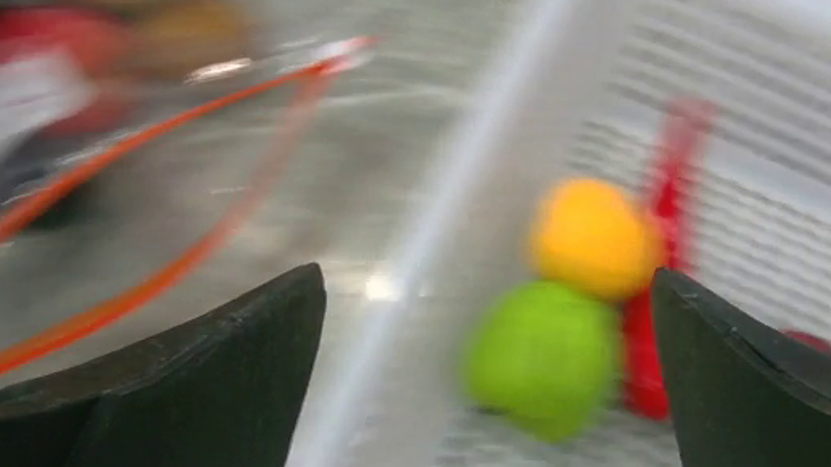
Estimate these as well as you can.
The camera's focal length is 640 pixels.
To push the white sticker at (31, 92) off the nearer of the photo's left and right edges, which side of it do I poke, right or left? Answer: Right
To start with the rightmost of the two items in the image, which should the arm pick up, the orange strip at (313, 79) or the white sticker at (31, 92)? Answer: The orange strip
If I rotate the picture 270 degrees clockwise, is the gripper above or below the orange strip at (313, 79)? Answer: Above
